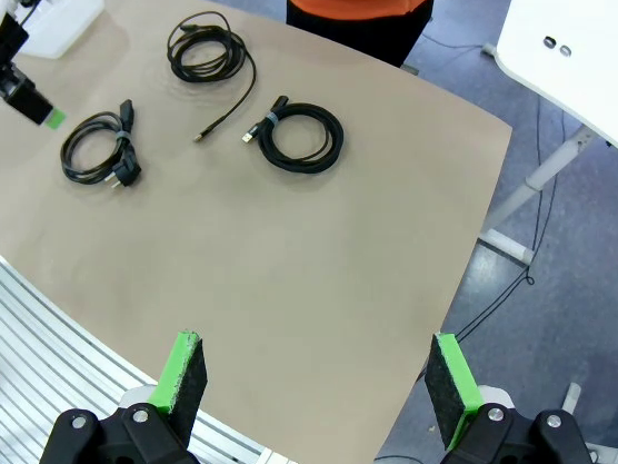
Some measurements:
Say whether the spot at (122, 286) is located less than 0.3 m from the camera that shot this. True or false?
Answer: False
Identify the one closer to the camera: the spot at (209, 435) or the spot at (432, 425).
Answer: The closer one is the spot at (209, 435).
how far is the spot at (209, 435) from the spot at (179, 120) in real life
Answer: Just about 0.504 m.
